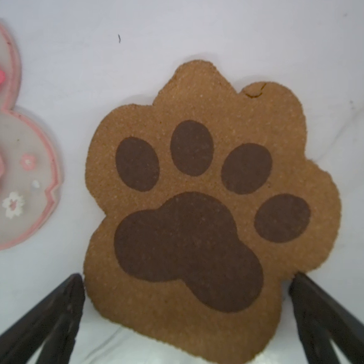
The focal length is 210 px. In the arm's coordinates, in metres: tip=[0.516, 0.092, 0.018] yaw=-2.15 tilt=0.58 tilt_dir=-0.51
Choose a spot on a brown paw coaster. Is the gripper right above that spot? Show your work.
Brown paw coaster: pixel (210, 197)
Going straight down, the gripper lands at: (182, 286)
Offset right in the picture ~ 0.014 m
Offset up in the picture ~ 0.038 m
Picture right, in the arm's axes = (cos(yaw), sin(yaw)) = (cos(-2.15), sin(-2.15)) = (-0.547, -0.837)
Picture up, in the arm's axes = (-sin(yaw), cos(yaw)) = (0.837, -0.547)
Move = offset right * picture right + offset up * picture up = 0.014 * (-0.547, -0.837) + 0.038 * (0.837, -0.547) = (0.024, -0.033) m
New position = tip + move = (0.516, 0.092) + (0.024, -0.033) = (0.540, 0.059) m
Length of the move = sqrt(0.024**2 + (-0.033)**2) = 0.041 m
Lined up (within 0.02 m)? 0.041 >= 0.02, so no
